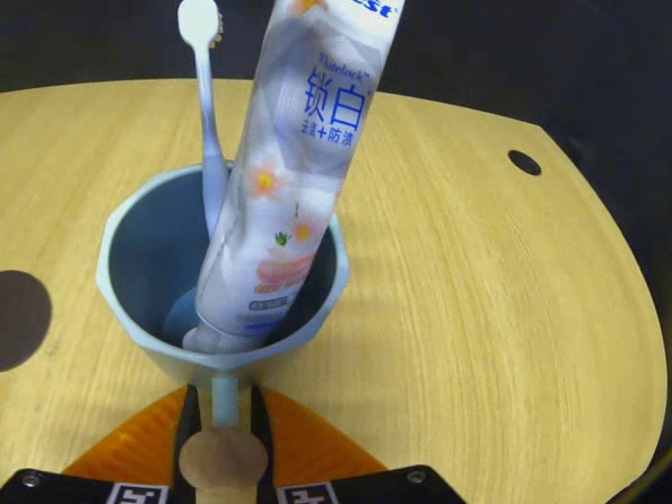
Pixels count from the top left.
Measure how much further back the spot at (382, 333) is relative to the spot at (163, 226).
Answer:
Around 89 mm, I think.
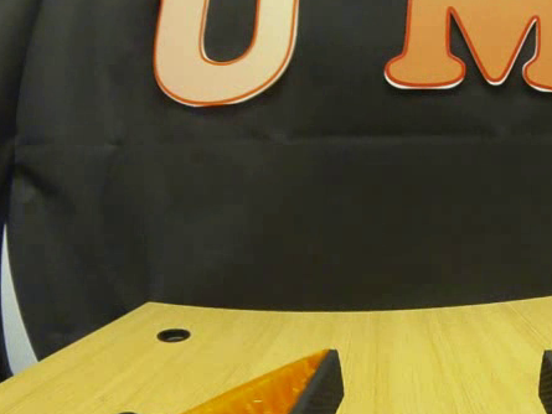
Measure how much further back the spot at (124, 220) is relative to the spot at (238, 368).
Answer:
Around 230 mm, I think.
